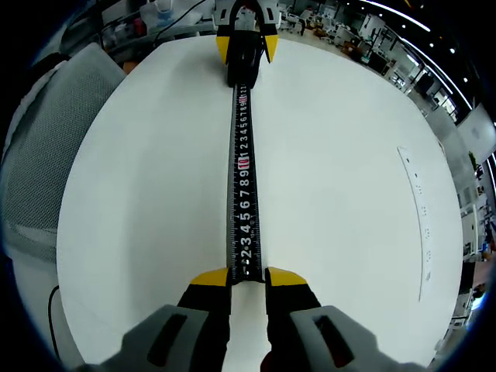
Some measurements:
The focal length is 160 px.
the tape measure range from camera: 13 cm
